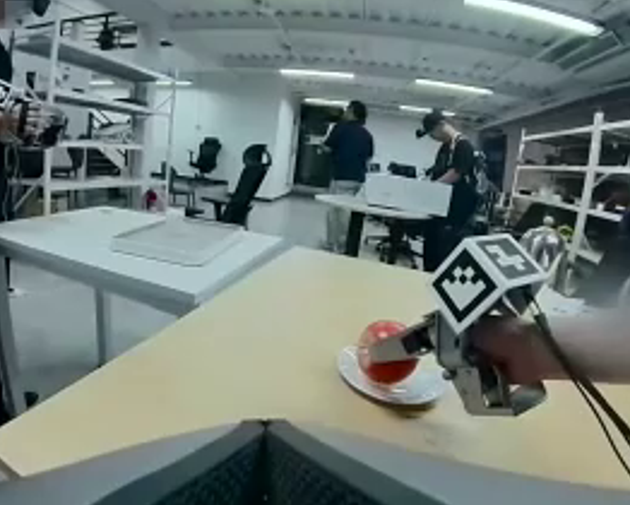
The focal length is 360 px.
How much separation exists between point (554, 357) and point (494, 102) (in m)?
5.936

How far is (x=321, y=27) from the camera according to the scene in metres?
4.143

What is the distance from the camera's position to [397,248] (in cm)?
312.2

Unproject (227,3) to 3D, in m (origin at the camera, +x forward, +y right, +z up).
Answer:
(3.806, -0.988, 3.051)

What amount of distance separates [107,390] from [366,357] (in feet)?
1.039

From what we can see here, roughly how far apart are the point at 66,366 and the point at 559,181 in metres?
5.282

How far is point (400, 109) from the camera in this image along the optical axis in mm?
5272

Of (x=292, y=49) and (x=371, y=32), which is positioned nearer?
(x=371, y=32)

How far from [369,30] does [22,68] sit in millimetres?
3846

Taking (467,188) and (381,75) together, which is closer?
(467,188)

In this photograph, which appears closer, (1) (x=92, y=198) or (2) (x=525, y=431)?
(2) (x=525, y=431)

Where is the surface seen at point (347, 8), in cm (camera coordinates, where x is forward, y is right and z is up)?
(377.8, 44.7, 283.0)

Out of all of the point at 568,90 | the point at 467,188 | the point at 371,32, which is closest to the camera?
the point at 467,188

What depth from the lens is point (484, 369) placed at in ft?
1.088

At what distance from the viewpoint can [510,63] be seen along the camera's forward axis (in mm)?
4508

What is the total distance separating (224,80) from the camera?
5178 millimetres

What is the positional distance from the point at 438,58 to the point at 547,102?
71.89 inches

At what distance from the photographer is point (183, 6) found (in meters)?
3.874

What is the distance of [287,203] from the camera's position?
613.1 cm

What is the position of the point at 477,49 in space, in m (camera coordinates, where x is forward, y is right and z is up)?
(3.950, 2.014, 2.420)

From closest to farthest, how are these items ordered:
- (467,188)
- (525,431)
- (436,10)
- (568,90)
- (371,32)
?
1. (525,431)
2. (467,188)
3. (436,10)
4. (371,32)
5. (568,90)

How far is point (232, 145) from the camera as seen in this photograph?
17.642 feet

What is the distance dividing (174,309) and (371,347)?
1.430 ft
